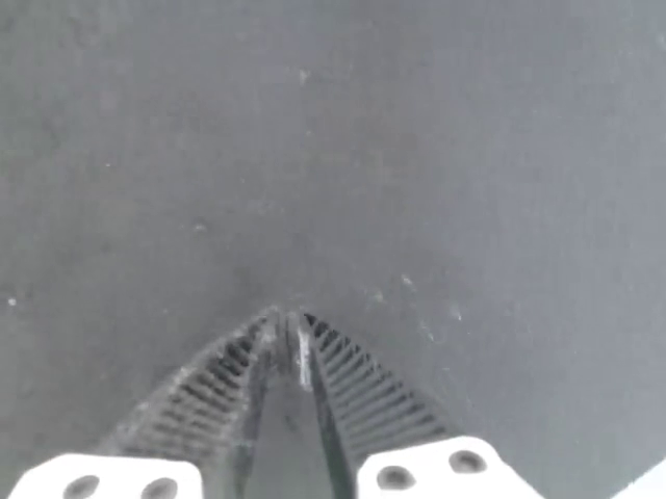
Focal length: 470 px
Q: Give an estimate of the distance between the spot at (476,395) and the dark counter at (334,146).
A: roughly 9.9 centimetres
Q: whether the spot at (53,182) is farther from the viewer than the spot at (362,336)
A: no
Q: Is the camera closer to the spot at (476,395) than to the spot at (198,238)?
A: no
